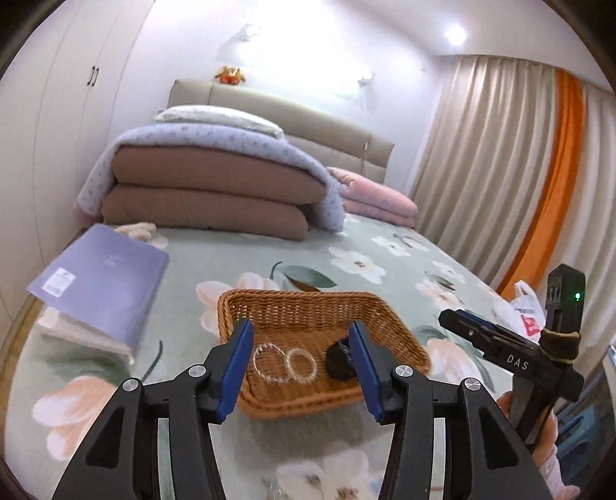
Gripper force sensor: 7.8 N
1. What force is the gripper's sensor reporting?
The gripper force sensor reads 7.8 N.
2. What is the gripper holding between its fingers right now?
Nothing
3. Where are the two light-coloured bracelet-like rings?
They are in the brown wicker basket, next to a dark object.
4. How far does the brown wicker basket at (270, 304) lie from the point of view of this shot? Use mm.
346 mm
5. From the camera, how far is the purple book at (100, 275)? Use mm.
264 mm
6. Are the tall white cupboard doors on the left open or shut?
Shut
